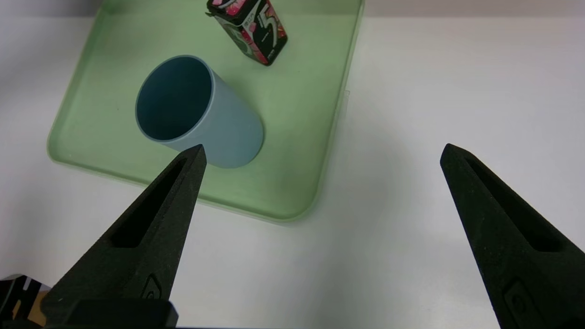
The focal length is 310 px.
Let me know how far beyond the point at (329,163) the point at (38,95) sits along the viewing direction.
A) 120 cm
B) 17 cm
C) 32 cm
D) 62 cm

B

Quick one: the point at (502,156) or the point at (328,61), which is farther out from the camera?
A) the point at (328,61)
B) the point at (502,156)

A

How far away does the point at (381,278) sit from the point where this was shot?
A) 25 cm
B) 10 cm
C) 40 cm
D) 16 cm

A

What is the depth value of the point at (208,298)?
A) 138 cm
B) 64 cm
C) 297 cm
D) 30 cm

D

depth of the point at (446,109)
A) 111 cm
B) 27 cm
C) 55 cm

B

